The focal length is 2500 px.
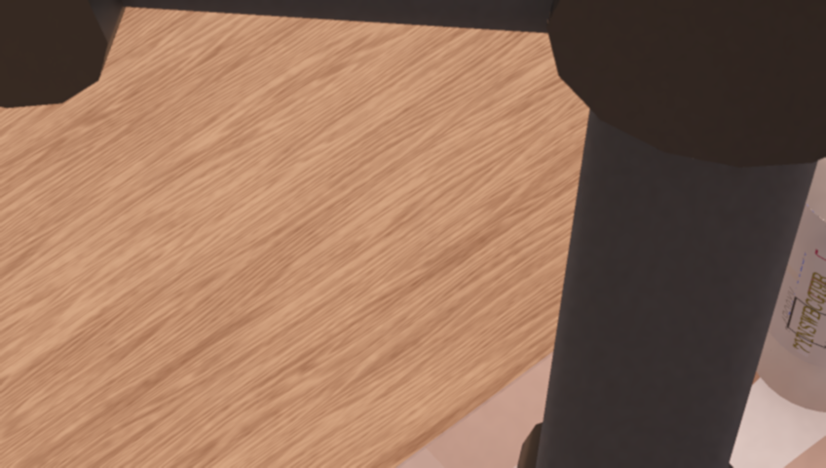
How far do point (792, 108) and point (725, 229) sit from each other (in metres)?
0.089

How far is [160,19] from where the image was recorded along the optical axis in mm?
2092

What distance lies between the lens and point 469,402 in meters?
1.902

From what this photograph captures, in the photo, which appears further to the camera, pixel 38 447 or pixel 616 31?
pixel 38 447

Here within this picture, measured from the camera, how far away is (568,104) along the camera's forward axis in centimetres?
205.0

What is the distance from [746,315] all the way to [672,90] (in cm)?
14.9

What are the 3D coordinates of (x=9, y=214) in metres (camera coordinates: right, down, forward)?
(-0.321, -0.016, 1.988)

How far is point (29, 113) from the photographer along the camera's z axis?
2040 millimetres

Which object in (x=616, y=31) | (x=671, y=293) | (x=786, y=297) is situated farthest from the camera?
(x=786, y=297)

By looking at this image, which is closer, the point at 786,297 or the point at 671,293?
the point at 671,293

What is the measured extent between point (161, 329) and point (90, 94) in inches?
9.15

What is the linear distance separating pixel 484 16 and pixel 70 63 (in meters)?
0.130

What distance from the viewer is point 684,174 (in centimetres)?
71.0

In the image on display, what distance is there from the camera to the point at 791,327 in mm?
1121

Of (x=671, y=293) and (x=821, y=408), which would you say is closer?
(x=671, y=293)

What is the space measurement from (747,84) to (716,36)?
0.020 meters

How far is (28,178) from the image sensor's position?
200.6 centimetres

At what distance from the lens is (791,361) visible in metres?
1.141

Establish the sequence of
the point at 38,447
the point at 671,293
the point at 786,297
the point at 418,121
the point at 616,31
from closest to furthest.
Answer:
the point at 616,31
the point at 671,293
the point at 786,297
the point at 38,447
the point at 418,121

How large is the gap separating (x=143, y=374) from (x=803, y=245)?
92.7cm

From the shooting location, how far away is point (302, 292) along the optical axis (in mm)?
1952

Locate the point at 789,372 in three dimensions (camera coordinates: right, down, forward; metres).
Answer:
(0.173, 0.064, 1.149)

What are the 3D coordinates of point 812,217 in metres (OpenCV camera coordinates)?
(0.168, -0.007, 1.049)
